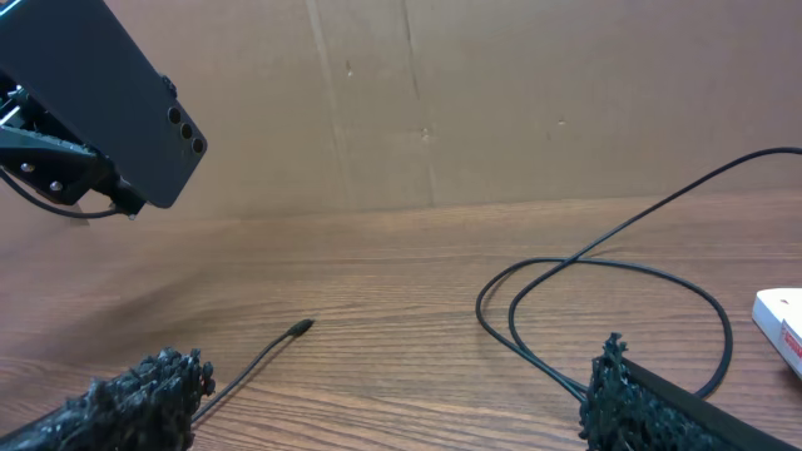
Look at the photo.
Question: What advance is still needed to bring the fingertips level with the white adapter?
Answer: approximately 18.6 centimetres

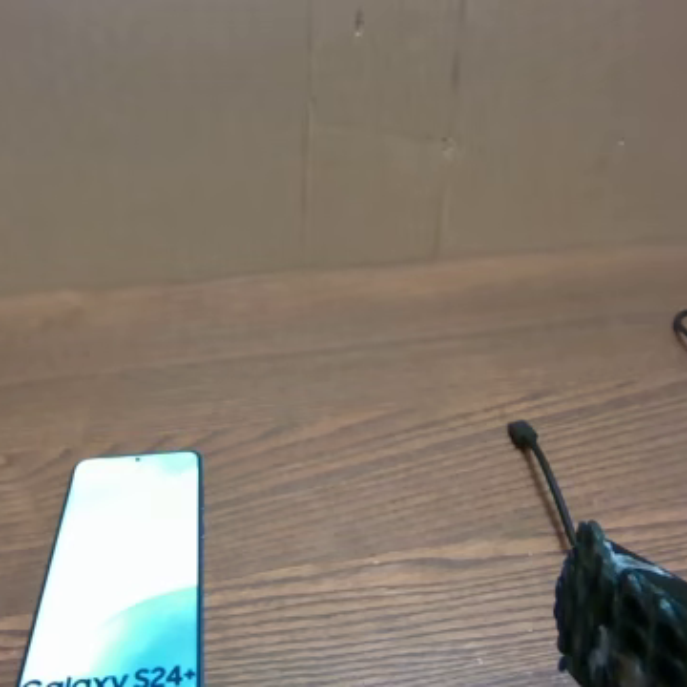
Question: What advance is still needed to bring the fingertips level with the phone?
Answer: approximately 12.5 centimetres

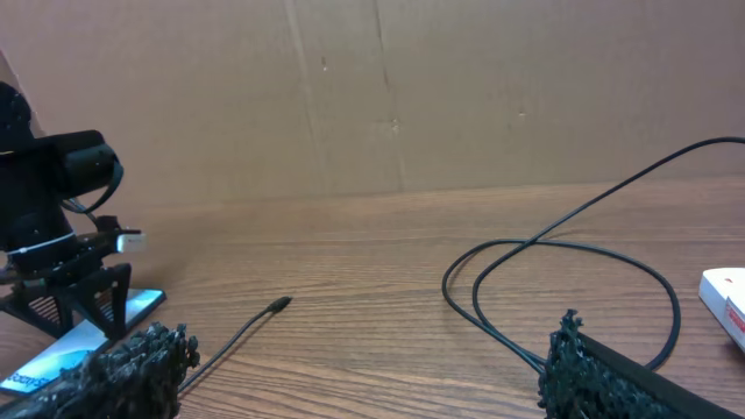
Question: What advance is still needed to bring the fingertips level with the white adapter near <723, 281>?
Answer: approximately 18.6 centimetres

